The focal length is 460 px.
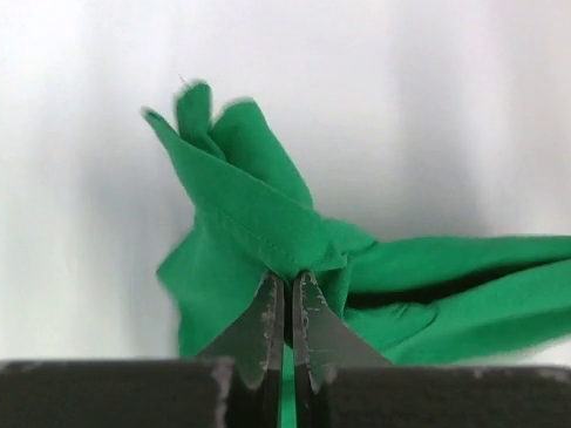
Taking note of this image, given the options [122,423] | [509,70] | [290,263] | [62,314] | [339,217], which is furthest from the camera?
[509,70]

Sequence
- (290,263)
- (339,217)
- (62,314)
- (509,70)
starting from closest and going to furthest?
(290,263), (62,314), (339,217), (509,70)

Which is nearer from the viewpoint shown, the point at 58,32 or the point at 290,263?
the point at 290,263

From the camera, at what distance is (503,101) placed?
50.4 cm

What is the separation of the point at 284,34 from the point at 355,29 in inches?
3.06

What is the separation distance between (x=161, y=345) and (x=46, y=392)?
0.355 meters

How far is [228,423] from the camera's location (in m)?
0.038

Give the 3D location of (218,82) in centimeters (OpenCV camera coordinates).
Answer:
(-6.0, -11.9, 42.0)

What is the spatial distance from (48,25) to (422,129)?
35.6 centimetres

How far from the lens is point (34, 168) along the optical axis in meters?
0.364

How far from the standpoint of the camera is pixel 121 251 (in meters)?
0.369

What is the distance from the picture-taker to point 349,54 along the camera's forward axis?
0.463m

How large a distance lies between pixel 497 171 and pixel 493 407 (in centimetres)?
50.4

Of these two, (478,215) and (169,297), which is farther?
(478,215)

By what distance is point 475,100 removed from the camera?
494 millimetres

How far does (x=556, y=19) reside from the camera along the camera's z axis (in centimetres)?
54.9

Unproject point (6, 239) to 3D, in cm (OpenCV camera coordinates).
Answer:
(-21.2, 2.0, 34.9)

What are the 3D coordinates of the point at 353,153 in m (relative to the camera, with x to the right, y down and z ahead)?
(0.066, -0.059, 0.443)

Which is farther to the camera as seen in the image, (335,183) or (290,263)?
(335,183)

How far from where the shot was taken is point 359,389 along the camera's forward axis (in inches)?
1.30

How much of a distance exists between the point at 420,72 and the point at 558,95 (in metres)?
0.183

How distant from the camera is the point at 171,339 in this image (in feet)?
1.210

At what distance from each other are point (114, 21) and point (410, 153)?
0.301 metres
